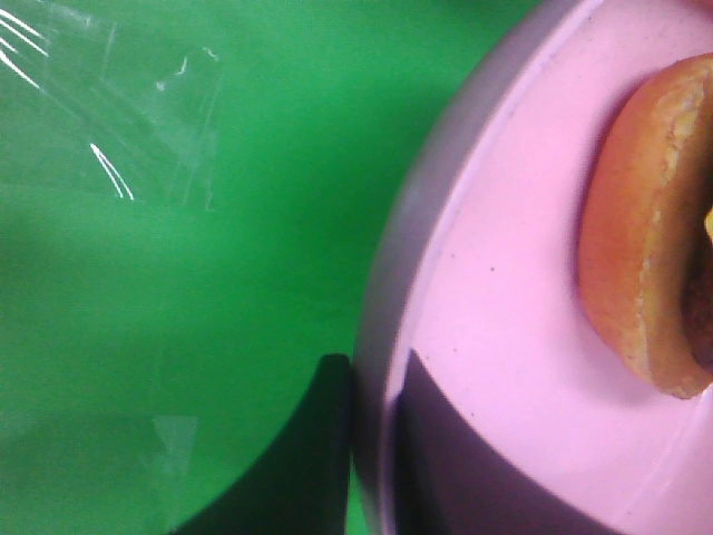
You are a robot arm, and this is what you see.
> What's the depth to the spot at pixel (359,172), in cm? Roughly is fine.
Around 24 cm.
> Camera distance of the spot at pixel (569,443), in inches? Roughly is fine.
Around 6 in.
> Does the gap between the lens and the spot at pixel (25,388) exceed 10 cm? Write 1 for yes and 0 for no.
1
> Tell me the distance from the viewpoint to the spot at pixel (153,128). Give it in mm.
Around 193 mm.
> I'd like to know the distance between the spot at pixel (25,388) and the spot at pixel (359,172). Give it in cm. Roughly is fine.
Around 15 cm.
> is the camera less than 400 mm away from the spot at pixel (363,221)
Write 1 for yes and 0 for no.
1
